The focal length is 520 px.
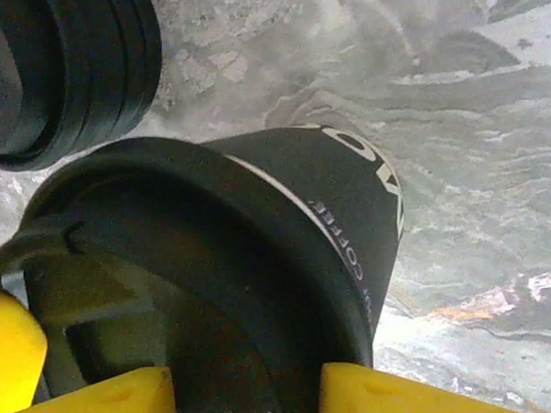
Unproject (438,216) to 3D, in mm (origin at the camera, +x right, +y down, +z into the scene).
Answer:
(58, 3, 188)

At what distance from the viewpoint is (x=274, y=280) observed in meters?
0.090

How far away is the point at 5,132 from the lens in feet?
0.590

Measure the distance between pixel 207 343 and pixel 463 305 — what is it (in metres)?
0.137

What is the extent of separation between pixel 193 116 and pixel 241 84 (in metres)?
0.027

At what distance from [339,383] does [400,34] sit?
12.9cm

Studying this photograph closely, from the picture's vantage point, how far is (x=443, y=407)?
0.075 meters

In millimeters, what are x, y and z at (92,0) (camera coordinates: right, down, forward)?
(-67, -75, 182)

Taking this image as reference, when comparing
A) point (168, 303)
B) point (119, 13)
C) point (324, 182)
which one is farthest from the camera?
point (119, 13)

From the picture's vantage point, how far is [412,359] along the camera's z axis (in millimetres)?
211

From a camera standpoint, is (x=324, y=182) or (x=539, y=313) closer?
(x=324, y=182)

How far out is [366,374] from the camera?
0.086 meters

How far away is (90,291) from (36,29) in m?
0.115

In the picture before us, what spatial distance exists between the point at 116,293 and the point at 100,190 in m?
0.022

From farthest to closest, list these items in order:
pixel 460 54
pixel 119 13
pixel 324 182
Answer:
pixel 119 13, pixel 460 54, pixel 324 182

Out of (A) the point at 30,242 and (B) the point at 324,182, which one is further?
(B) the point at 324,182

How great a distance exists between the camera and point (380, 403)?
0.248 feet

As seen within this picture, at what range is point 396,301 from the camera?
206 millimetres

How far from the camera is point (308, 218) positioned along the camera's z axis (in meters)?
0.097

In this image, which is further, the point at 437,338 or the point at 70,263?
the point at 437,338

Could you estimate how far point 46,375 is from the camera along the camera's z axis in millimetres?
110

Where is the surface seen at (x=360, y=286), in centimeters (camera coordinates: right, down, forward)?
(1.7, 1.6, 10.4)
